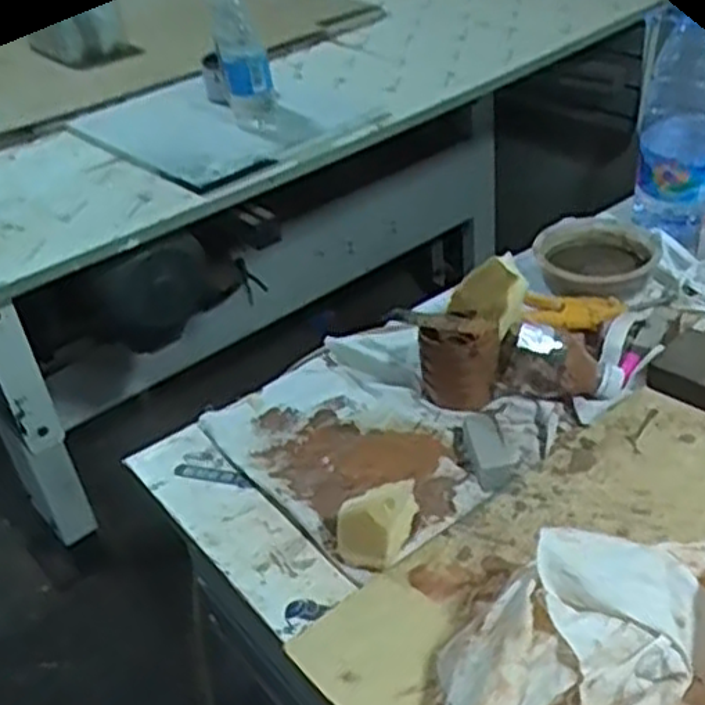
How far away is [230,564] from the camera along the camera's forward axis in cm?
66.6

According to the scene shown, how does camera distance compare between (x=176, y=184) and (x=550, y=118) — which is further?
(x=550, y=118)

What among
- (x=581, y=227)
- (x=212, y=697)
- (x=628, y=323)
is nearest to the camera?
(x=628, y=323)

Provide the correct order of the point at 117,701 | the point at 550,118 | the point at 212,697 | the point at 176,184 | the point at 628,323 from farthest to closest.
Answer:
the point at 550,118 → the point at 117,701 → the point at 212,697 → the point at 176,184 → the point at 628,323

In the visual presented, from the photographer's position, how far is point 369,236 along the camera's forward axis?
1801 mm

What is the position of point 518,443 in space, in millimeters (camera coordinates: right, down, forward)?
(137, 75, 735)

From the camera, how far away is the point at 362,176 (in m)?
1.650

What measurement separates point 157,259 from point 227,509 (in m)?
0.472

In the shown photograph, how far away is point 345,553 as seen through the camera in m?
0.647

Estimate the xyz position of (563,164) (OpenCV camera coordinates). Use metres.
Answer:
(0.456, -0.408, 1.953)

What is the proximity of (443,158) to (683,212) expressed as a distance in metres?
0.934

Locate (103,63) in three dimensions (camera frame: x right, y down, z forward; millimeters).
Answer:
(-367, -426, 1349)

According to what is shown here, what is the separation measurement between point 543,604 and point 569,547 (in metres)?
0.043

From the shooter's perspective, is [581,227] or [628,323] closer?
[628,323]

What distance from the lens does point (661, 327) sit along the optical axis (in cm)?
83.0

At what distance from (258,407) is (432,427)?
0.156 m

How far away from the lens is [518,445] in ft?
2.403

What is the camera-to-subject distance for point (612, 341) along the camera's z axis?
31.98 inches

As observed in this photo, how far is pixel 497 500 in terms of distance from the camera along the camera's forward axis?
0.674 metres

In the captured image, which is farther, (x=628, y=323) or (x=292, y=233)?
(x=292, y=233)

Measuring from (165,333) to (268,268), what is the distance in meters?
0.380

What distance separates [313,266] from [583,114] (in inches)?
24.60

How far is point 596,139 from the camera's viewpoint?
6.287 feet
